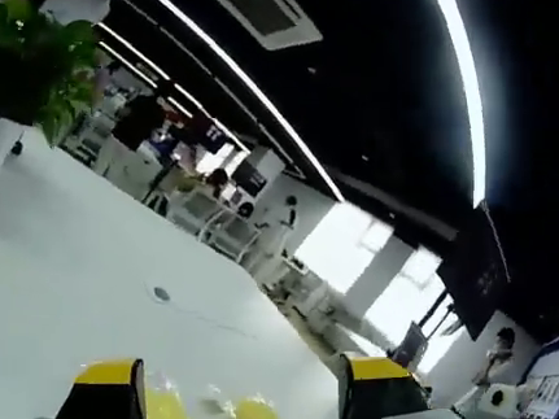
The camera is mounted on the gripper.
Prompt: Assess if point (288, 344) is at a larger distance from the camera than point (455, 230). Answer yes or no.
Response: no

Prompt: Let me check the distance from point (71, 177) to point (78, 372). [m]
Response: The distance of point (71, 177) from point (78, 372) is about 0.64 metres.

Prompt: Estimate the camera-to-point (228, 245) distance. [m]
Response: Measured from the camera, point (228, 245) is 3.47 metres away.

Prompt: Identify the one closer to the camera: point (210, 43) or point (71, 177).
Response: Of point (71, 177) and point (210, 43), the one nearer the lens is point (71, 177).

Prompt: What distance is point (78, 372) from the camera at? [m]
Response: In this image, the depth of point (78, 372) is roughly 0.19 metres.

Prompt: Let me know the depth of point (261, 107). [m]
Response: From the lens, point (261, 107) is about 5.38 metres away.

